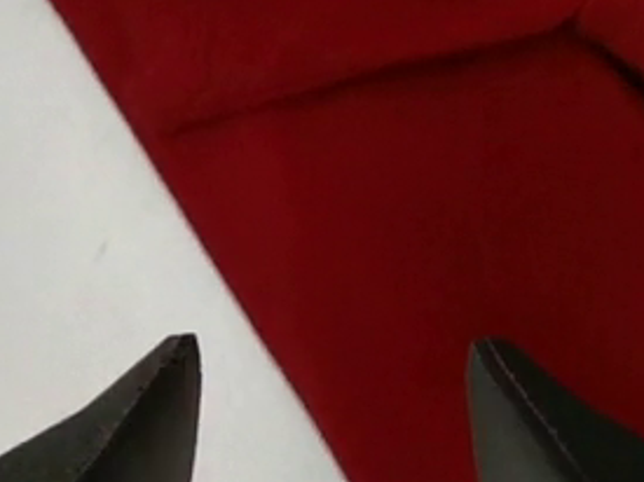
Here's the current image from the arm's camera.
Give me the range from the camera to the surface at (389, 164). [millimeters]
213 millimeters

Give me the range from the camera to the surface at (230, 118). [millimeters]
231 millimeters

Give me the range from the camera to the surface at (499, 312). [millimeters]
204 millimeters

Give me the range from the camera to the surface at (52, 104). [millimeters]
257 millimeters

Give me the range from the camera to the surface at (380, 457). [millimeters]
218 millimeters

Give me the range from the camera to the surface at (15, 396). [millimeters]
266 millimeters

